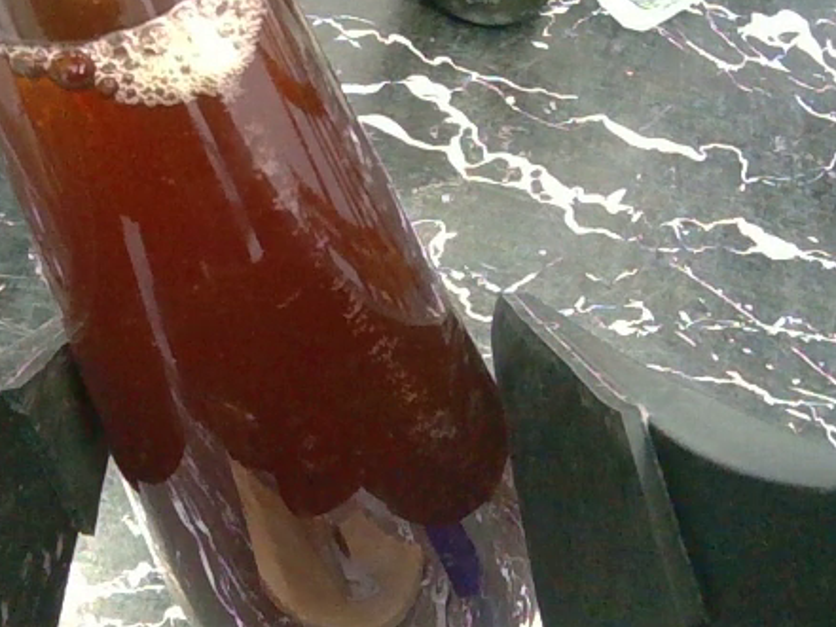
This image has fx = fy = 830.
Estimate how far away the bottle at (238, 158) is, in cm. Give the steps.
Actual span ≈ 4.1 cm
Edge pixels: (38, 246), (349, 110)
Span in the image = sqrt((349 - 38)^2 + (246 - 110)^2) = 339 px
Distance = focal length * actual span / span in the image = 830 * 4.1 / 339 = 10.0 cm
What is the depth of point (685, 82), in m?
0.392
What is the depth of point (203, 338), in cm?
9.9
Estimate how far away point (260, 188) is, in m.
0.092
